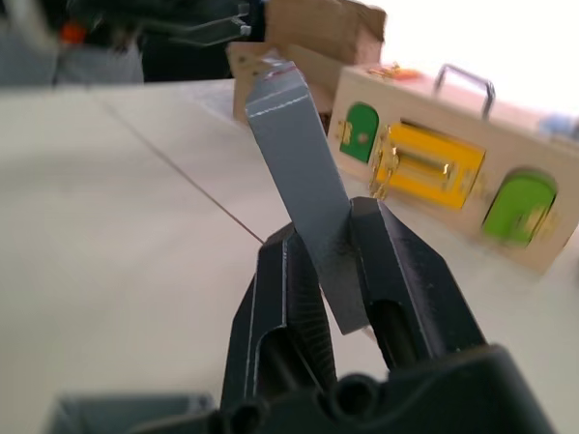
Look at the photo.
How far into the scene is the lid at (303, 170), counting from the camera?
9.1 cm
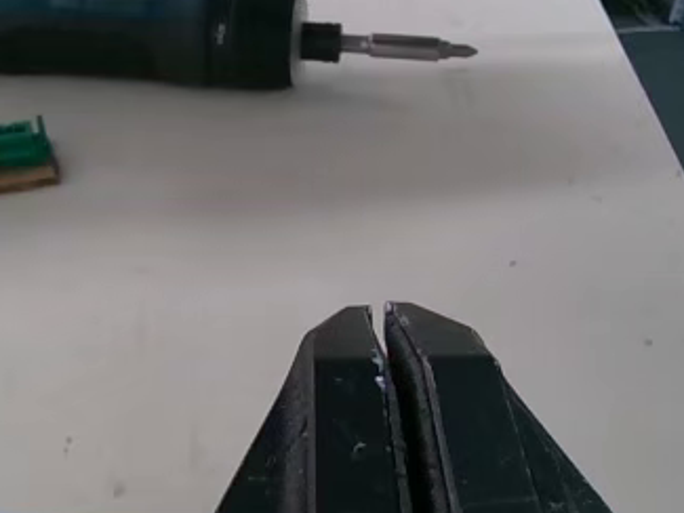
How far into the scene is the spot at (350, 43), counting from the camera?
32.7 cm
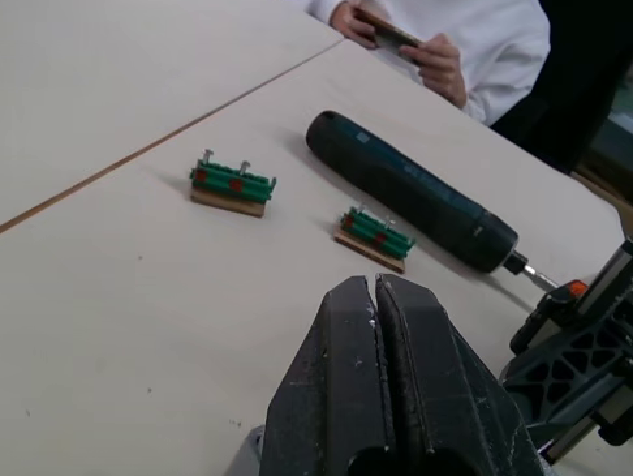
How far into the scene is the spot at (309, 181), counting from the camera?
35.3 cm
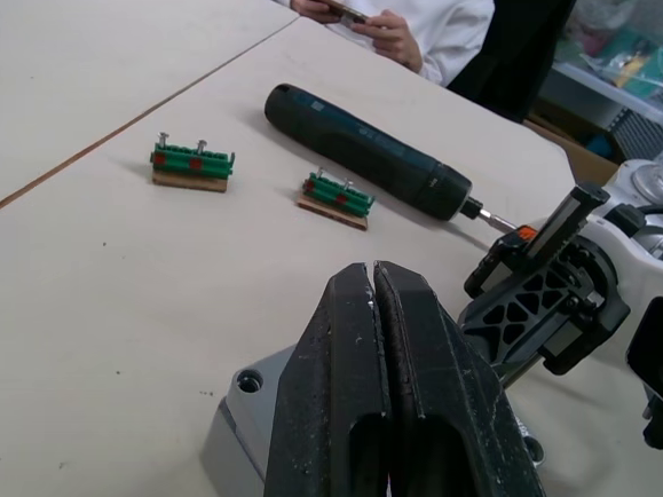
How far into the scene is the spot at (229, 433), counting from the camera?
17.7 cm
